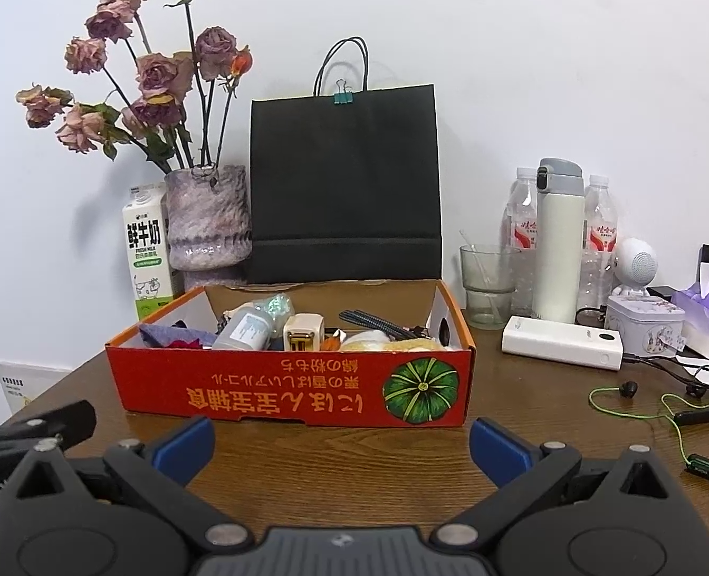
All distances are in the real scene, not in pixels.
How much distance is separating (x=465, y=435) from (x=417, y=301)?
9.47 inches

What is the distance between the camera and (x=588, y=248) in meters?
0.53

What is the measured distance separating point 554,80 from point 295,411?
2.051 feet

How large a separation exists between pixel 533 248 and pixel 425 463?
0.40m

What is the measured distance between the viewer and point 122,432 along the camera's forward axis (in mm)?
299

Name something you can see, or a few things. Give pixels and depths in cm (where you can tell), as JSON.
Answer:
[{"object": "white flask", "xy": [558, 242], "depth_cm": 44.6}, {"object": "white power bank", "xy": [563, 350], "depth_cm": 39.9}, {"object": "braided black cable", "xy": [375, 324]}, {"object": "glass", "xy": [488, 284]}, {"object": "red cardboard box", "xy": [289, 384], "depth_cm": 30.1}, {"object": "purple cloth", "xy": [174, 337], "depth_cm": 38.1}]

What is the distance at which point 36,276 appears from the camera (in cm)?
72.9

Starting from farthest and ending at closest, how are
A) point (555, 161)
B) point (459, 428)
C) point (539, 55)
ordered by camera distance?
point (539, 55), point (555, 161), point (459, 428)

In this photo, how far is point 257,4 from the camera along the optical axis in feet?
1.78

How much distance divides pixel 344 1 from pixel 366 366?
0.59 m

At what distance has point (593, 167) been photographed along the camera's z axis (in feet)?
1.80

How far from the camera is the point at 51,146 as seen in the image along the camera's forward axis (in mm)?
645

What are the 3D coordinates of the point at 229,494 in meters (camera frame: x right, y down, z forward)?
(-0.085, 0.140, 0.232)

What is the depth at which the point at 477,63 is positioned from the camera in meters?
0.53

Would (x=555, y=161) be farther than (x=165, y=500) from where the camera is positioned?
Yes

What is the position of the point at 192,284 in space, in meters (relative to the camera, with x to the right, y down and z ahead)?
(-0.243, -0.009, 0.557)

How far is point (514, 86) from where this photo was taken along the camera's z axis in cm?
53.6

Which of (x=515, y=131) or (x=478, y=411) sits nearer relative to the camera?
(x=478, y=411)
